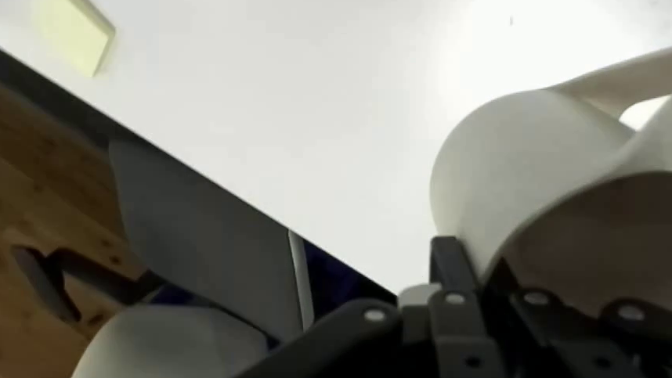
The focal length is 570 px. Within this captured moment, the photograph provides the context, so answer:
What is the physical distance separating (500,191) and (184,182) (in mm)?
1192

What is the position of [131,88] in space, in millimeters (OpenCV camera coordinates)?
(-205, -102, 592)

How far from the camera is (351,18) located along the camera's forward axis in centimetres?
38.7

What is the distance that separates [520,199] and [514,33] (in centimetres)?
21.8

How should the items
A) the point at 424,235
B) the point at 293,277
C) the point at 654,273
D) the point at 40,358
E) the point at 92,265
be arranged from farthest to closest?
the point at 40,358
the point at 92,265
the point at 293,277
the point at 424,235
the point at 654,273

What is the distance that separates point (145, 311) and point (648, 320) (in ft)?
5.147

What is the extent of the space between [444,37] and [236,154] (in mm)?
275

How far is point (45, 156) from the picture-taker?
2779 mm

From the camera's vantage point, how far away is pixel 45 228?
8.182 ft

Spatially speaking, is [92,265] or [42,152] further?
[42,152]

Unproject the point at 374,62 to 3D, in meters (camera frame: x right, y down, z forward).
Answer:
(0.027, -0.088, 0.401)

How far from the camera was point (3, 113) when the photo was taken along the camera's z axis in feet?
9.602

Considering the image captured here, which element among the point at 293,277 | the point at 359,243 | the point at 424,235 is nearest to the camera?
the point at 424,235

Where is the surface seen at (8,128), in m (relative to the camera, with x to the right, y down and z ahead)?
(-1.569, -0.289, 2.850)

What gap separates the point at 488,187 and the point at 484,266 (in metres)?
0.025

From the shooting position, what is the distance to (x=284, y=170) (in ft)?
1.785

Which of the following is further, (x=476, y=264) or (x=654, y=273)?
(x=654, y=273)

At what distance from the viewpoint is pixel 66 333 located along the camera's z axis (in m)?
2.119

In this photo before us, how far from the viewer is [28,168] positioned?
270.1 centimetres

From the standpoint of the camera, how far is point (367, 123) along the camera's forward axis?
1.457 feet

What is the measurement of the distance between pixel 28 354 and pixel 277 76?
1998 mm

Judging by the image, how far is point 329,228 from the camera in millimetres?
566

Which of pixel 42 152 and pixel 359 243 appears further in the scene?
pixel 42 152
